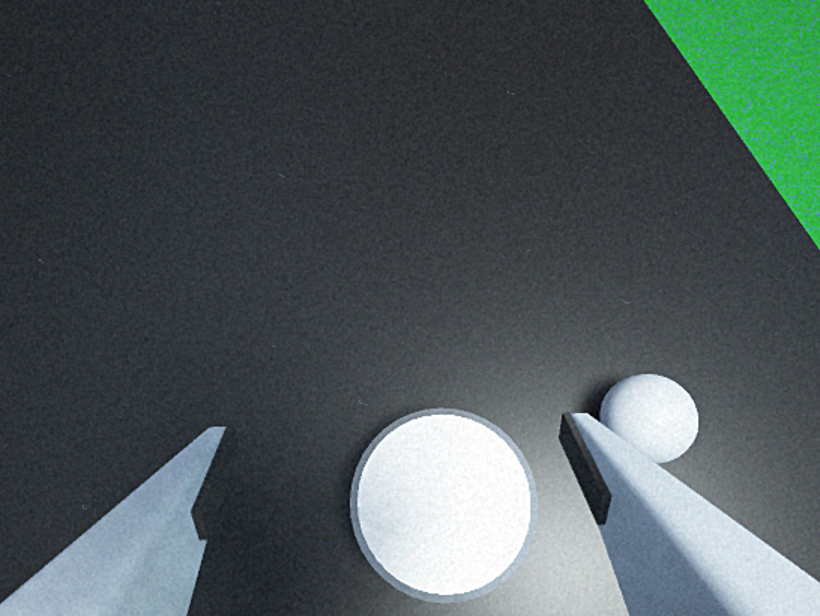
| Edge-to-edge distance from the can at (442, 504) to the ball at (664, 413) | 4.2 centimetres |
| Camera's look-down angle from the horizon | 68 degrees |
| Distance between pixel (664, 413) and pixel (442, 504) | 10.6 centimetres |
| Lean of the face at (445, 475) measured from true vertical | 90 degrees |
